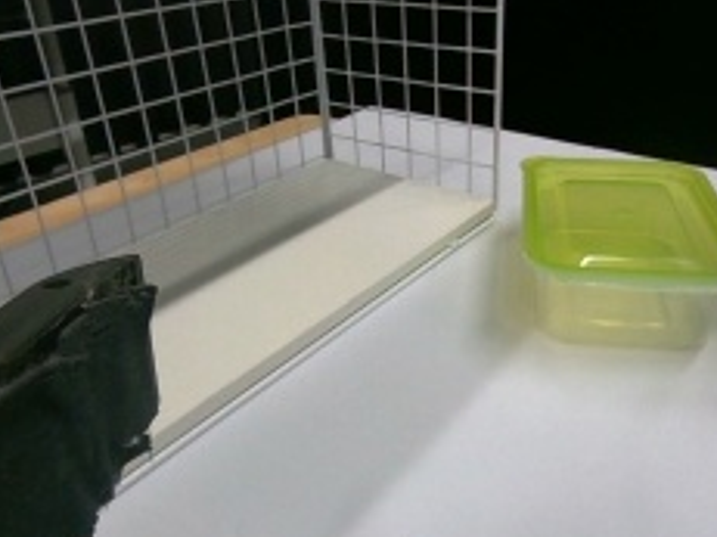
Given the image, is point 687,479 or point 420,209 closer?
point 687,479

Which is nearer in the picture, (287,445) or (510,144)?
(287,445)

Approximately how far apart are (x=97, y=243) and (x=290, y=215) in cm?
11.9

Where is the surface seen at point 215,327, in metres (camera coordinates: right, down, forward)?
(-0.070, 0.029, 0.346)

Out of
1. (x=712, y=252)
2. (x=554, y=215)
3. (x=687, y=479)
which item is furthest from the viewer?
(x=554, y=215)

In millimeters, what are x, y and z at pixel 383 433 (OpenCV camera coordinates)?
(11, 71, 292)

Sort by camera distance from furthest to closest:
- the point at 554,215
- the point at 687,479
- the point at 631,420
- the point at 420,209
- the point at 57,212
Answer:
the point at 57,212
the point at 420,209
the point at 554,215
the point at 631,420
the point at 687,479

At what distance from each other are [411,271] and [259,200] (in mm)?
137

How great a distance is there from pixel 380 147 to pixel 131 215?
22.2cm

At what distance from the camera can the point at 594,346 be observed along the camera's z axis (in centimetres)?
33.5

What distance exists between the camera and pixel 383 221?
17.34 inches

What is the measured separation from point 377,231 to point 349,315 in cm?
8.3

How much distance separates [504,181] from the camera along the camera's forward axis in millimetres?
522

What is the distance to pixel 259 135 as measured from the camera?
614mm

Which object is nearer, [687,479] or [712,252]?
[687,479]

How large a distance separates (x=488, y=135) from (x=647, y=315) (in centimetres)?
32.6

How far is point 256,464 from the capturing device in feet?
0.93

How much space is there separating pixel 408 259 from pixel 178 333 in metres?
0.14

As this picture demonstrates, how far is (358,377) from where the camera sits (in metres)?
0.33

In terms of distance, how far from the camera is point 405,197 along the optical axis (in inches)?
18.71

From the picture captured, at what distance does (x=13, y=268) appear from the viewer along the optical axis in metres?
0.41

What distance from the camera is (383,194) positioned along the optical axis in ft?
1.58

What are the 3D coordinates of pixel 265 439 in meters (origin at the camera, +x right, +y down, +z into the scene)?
(-0.039, 0.073, 0.294)
